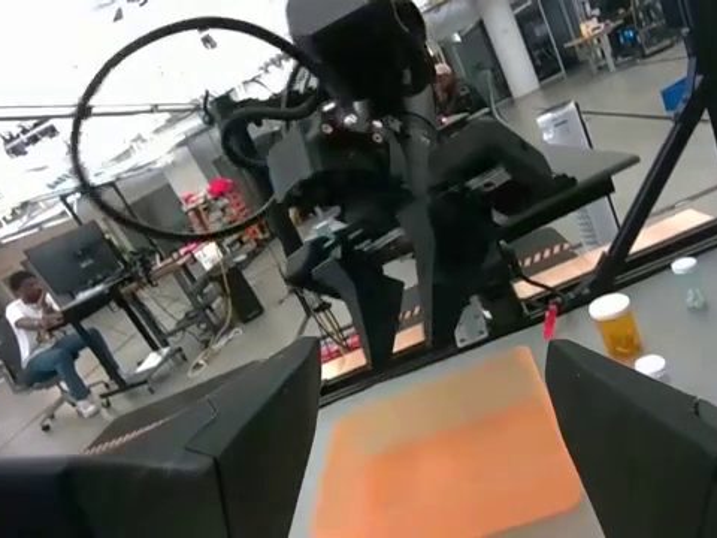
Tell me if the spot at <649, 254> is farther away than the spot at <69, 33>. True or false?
false
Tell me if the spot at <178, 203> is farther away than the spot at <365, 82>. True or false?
true
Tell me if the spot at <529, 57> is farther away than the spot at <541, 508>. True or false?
true
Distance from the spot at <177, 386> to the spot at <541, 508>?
12.2 ft
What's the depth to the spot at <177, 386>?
12.3 ft
